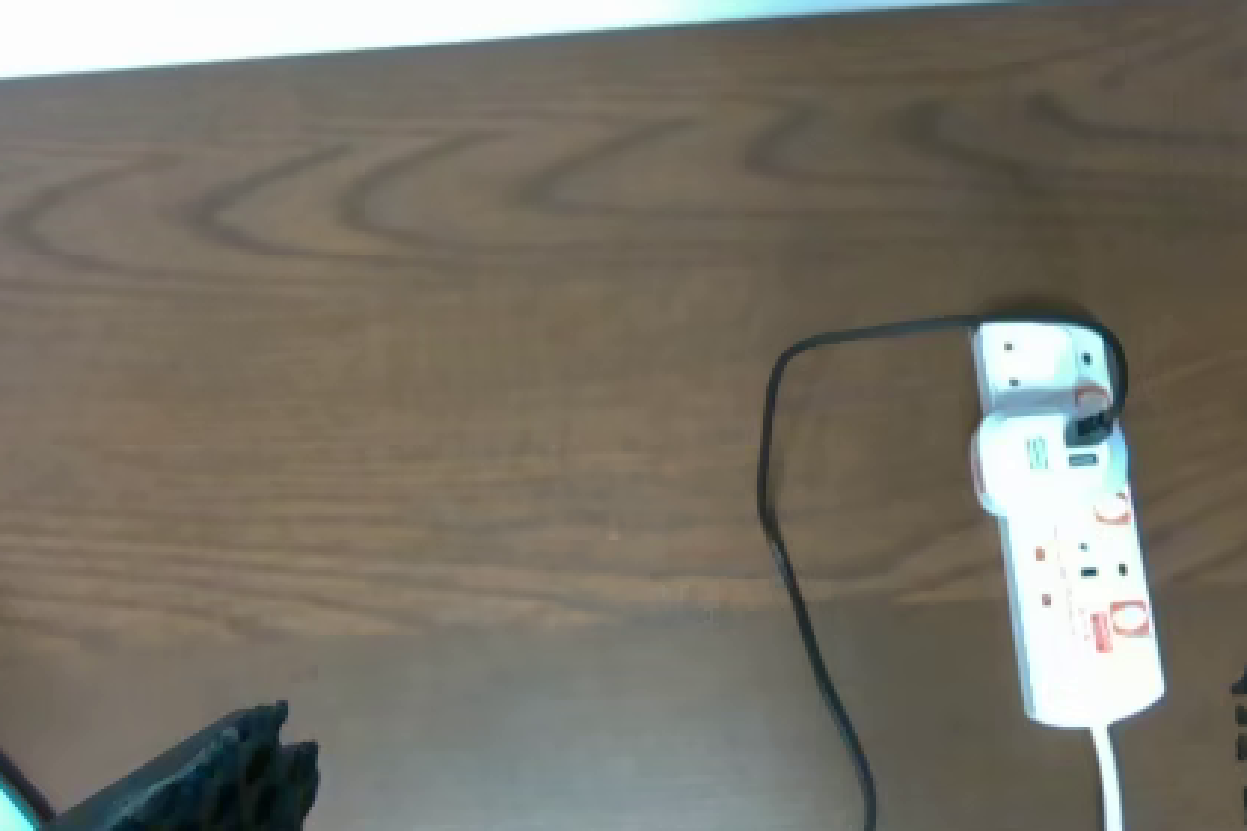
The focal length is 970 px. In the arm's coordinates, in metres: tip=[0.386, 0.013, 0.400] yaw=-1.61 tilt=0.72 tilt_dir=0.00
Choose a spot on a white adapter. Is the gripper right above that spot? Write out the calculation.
White adapter: at (1052, 473)
Where the gripper would land: (763, 710)
Error right in the picture ≈ 0.136 m
Error up in the picture ≈ 0.108 m
Picture right, in the arm's axes = (cos(yaw), sin(yaw)) = (cos(-1.61), sin(-1.61)) = (-0.039, -0.999)
Picture up, in the arm's axes = (-sin(yaw), cos(yaw)) = (0.999, -0.039)
Move = error right × picture right + error up × picture up = 0.136 × (-0.039, -0.999) + 0.108 × (0.999, -0.039) = (0.103, -0.140) m
New position = tip + move = (0.386, 0.013) + (0.103, -0.140) = (0.489, -0.127) m
Distance to move = √(0.103² + (-0.140)²) = 0.174 m
Lined up (within 0.02 m)? 0.174 ≥ 0.02, so no
